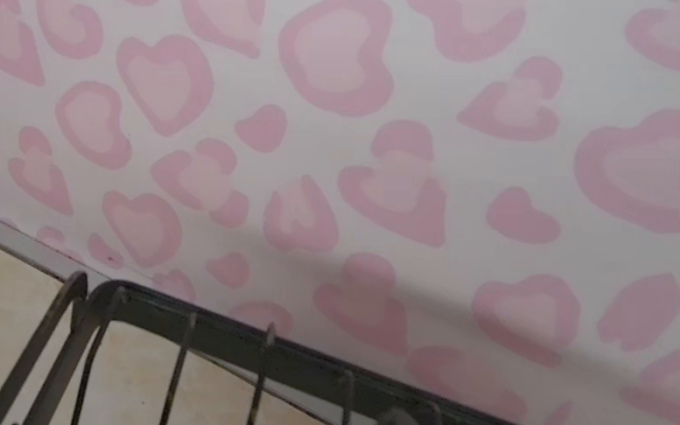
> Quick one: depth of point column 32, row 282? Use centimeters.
45.2 centimeters
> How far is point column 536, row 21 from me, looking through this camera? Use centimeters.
32.6 centimeters
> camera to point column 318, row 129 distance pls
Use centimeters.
38.2 centimeters
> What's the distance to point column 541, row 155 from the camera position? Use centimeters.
36.5 centimeters
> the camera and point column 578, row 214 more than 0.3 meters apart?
Yep
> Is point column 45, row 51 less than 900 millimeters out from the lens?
Yep
